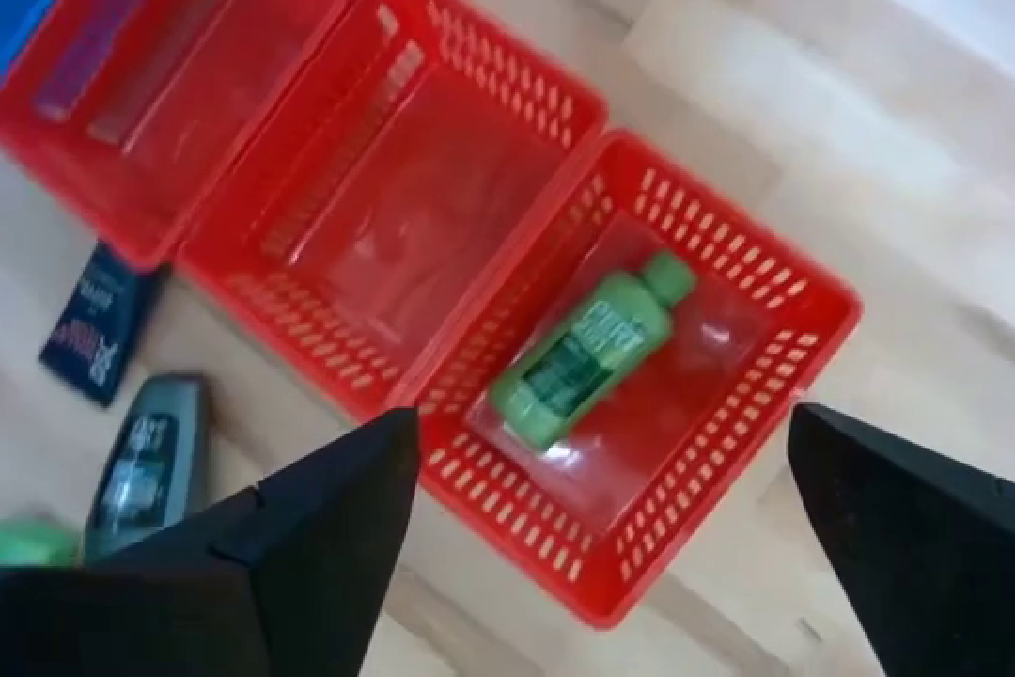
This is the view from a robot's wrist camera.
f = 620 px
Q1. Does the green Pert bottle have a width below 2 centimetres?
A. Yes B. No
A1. B.

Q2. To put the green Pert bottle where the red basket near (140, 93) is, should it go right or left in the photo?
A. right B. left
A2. B.

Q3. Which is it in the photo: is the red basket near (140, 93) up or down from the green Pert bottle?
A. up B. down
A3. A.

